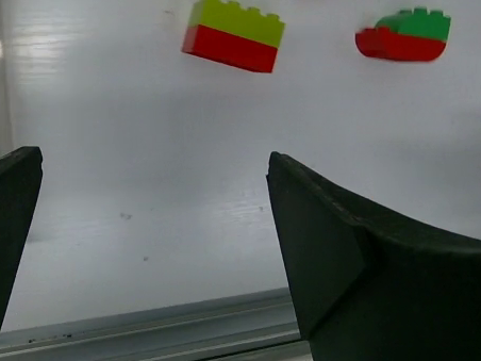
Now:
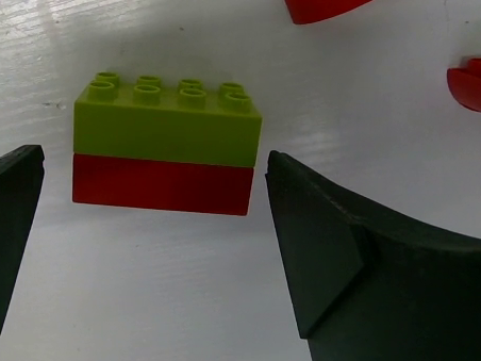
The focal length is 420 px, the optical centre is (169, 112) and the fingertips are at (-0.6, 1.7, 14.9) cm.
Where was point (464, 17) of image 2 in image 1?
[362, 9]
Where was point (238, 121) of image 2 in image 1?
[273, 22]
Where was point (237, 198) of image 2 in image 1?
[268, 63]
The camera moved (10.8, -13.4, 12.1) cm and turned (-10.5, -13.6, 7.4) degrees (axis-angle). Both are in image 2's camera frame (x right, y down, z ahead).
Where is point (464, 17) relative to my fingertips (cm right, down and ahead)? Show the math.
Match in image 1: (362, 9)
Lens distortion: small
With the camera's turn undone = (362, 9) rotated by (10.5, 13.6, -7.4) degrees = (498, -141)
Disparity in y = -141 - 17 = -158 px
Pixels from centre = -141 - 112 = -253 px
Depth = (focal length * move down - pixels from centre * move ahead) / disparity = (420 * (-13.4) - (-253) * 12.1) / (-158) = (-5628 - (-3061.3)) / (-158) = -2566.7 / (-158) = 16.2 cm
Right of the camera ~ 11.5 cm
Down from the camera ~ -3.7 cm
Offset = (right, down, depth) - fingertips = (11.5, -3.7, 16.2) - (-0.6, 1.7, 14.9) = (12.1, -5.4, 1.3) cm
Would closing now pinch that exact spot? no
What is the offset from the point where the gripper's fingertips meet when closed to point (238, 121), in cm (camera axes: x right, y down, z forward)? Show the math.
Match in image 1: (273, 22)
Lens distortion: small
With the camera's turn undone = (273, 22) rotated by (10.5, 13.6, -7.4) degrees = (378, -98)
Disparity in y = -98 - 121 = -219 px
Pixels from centre = -98 - 112 = -210 px
Depth = (focal length * move down - pixels from centre * move ahead) / disparity = (420 * (-13.4) - (-210) * 12.1) / (-219) = (-5628 - (-2541)) / (-219) = -3087 / (-219) = 14.1 cm
Right of the camera = (x - centre x) * depth / focal length = (238 - 169) * 14.1 / 420 = 2.3 cm
Down from the camera = (y - centre y) * depth / focal length = (121 - 112) * 14.1 / 420 = 0.3 cm
Offset = (right, down, depth) - fingertips = (2.3, 0.3, 14.1) - (-0.6, 1.7, 14.9) = (2.9, -1.4, -0.8) cm
Would closing now pinch that exact spot? maybe
